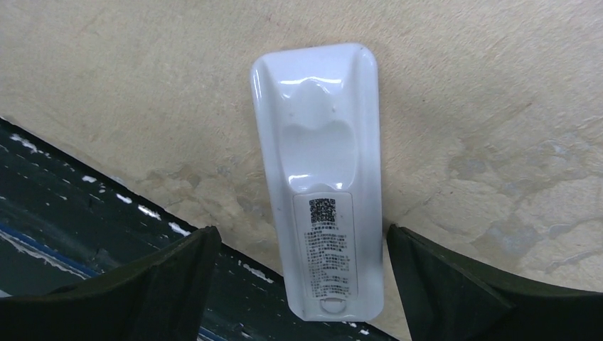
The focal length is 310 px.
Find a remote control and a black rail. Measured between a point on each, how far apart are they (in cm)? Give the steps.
Remote control: at (323, 178), depth: about 12.6 cm
Black rail: at (72, 206), depth: about 16.7 cm
Gap across the image: about 13.6 cm
Depth gap = 16.7 - 12.6 = 4.1 cm
Total distance = sqrt(gap across the image^2 + depth gap^2) = sqrt(13.6^2 + 4.1^2) = 14.2 cm
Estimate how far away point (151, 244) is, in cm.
17.1
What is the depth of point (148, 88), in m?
0.140
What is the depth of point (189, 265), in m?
0.110
